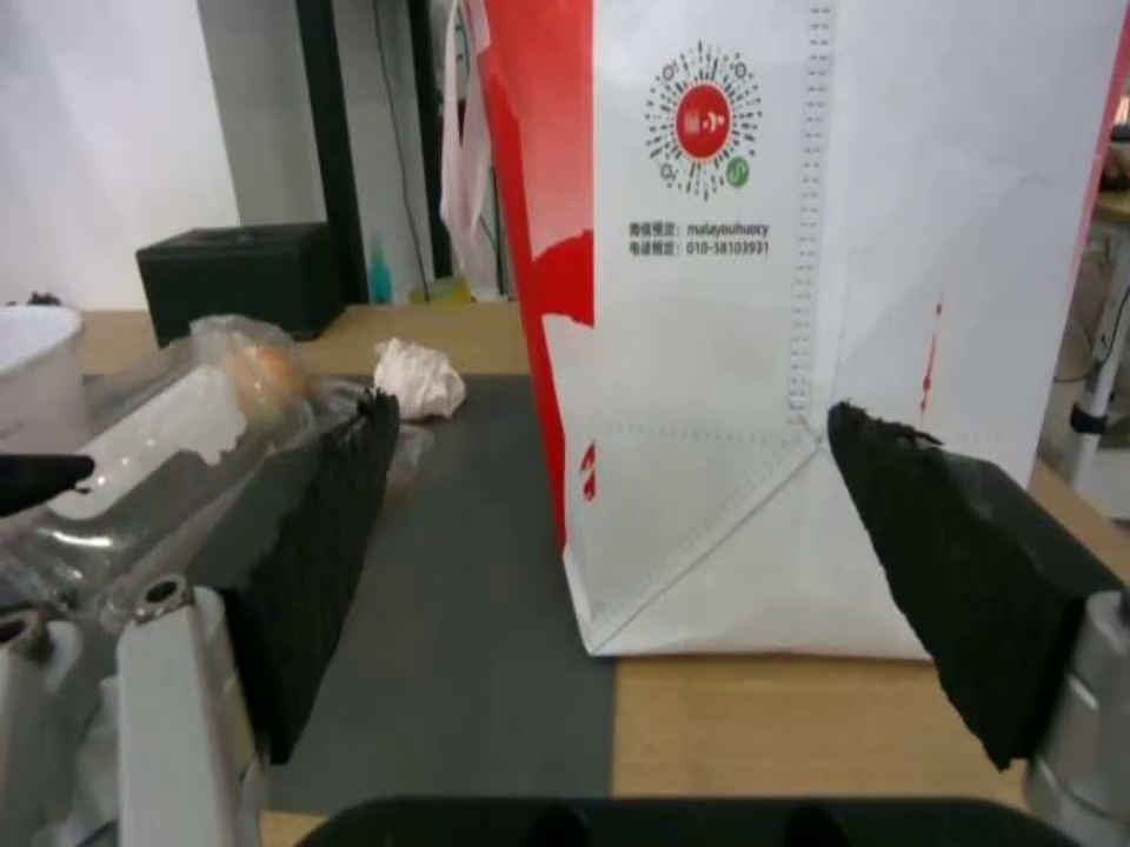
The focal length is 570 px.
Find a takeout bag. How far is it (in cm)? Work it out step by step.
Pixel: (824, 329)
Opposite edges: (526, 329), (1063, 329)
Apparent size = 1063 - 526 = 537 px
Actual size ~ 24.8 cm
Distance = focal length * actual size / apparent size = 570 * 24.8 / 537 = 26.3 cm
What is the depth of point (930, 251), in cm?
23.9
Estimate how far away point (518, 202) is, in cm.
29.4
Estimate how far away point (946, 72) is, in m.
0.23
